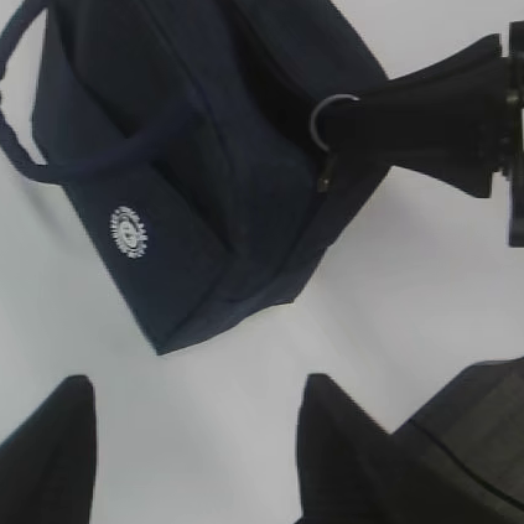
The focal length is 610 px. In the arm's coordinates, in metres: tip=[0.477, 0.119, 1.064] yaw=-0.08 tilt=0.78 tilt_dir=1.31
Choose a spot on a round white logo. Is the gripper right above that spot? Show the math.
Round white logo: at (128, 231)
Spot straight below the gripper: (108, 490)
Offset right in the image ≈ -0.002 m
Offset up in the image ≈ 0.145 m
Image right, in the arm's axes = (cos(yaw), sin(yaw)) = (cos(-0.08), sin(-0.08)) = (0.997, -0.080)
Image up, in the arm's axes = (-sin(yaw), cos(yaw)) = (0.080, 0.997)
Move = offset right × image right + offset up × image up = -0.002 × (0.997, -0.080) + 0.145 × (0.080, 0.997) = (0.010, 0.145) m
Goal = tip + move = (0.477, 0.119) + (0.010, 0.145) = (0.487, 0.264) m
Distance to move = √(0.010² + 0.145²) = 0.145 m
Lined up (within 0.02 m)? 0.145 ≥ 0.02, so no
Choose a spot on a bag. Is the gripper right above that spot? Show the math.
Bag: at (182, 86)
Spot straight below the gripper: (108, 490)
Offset right in the image ≈ 0.013 m
Offset up in the image ≈ 0.170 m
Image right, in the arm's axes = (cos(yaw), sin(yaw)) = (cos(-0.08), sin(-0.08)) = (0.997, -0.080)
Image up, in the arm's axes = (-sin(yaw), cos(yaw)) = (0.080, 0.997)
Move = offset right × image right + offset up × image up = 0.013 × (0.997, -0.080) + 0.170 × (0.080, 0.997) = (0.027, 0.168) m
Goal = tip + move = (0.477, 0.119) + (0.027, 0.168) = (0.504, 0.287) m
Distance to move = √(0.027² + 0.168²) = 0.170 m
Lined up (within 0.02 m)? 0.170 ≥ 0.02, so no
